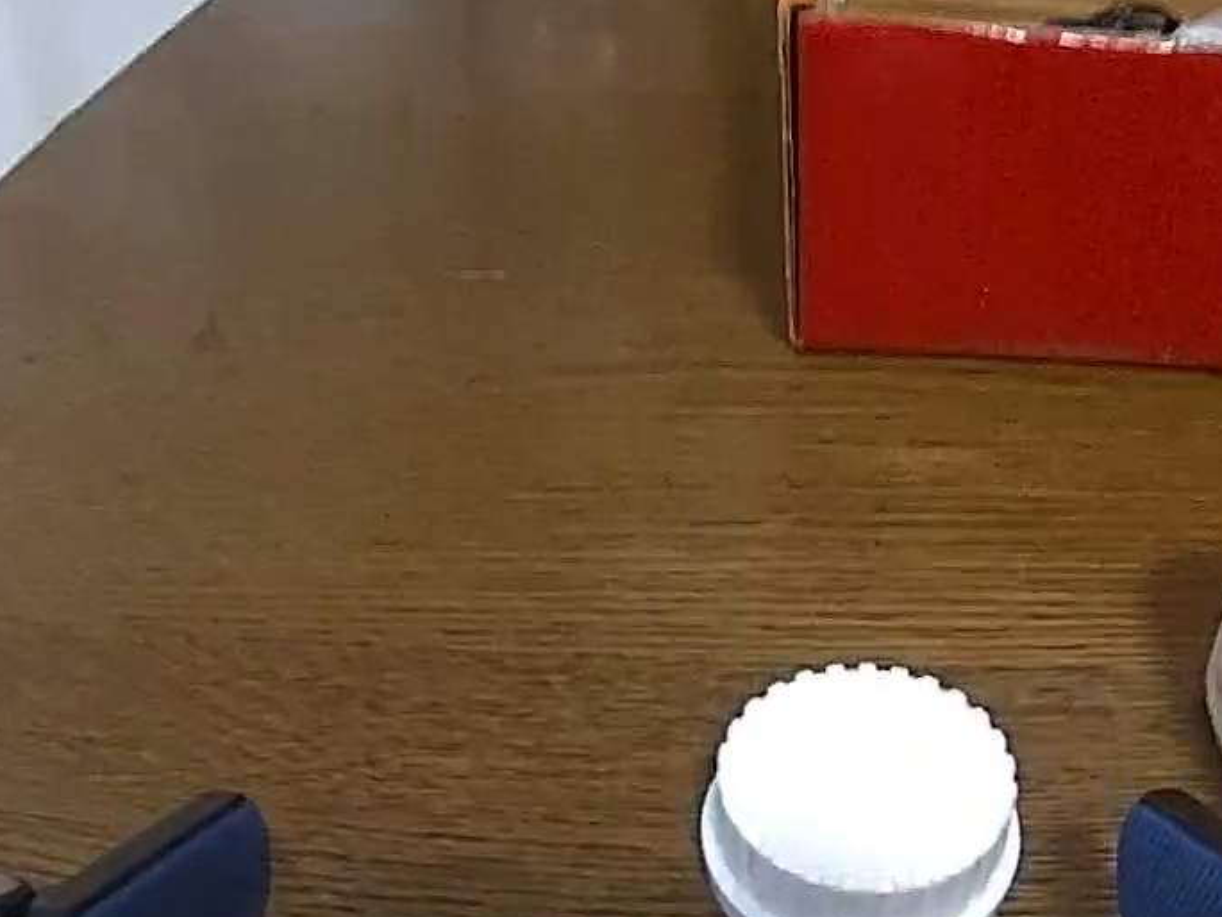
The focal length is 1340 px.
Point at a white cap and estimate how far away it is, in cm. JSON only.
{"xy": [867, 801], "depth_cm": 15.6}
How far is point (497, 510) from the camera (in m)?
0.228
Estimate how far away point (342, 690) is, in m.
0.195
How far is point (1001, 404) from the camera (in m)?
0.249
